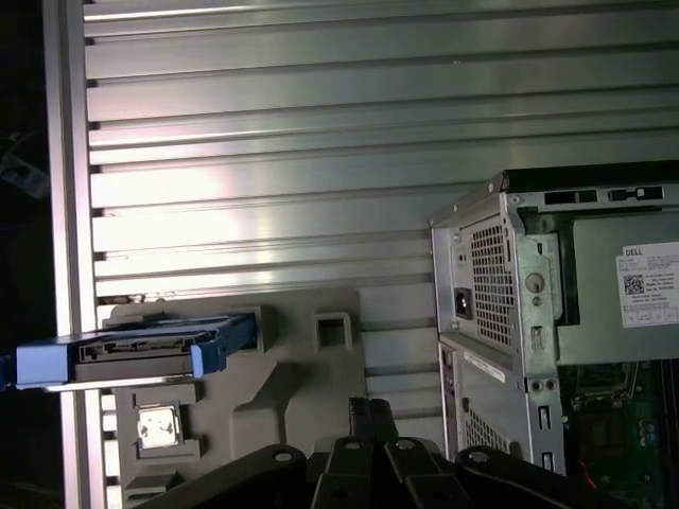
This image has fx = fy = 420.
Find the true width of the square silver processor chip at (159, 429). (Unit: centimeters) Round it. approximately 3 cm
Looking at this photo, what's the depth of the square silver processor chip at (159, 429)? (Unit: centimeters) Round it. approximately 35 cm
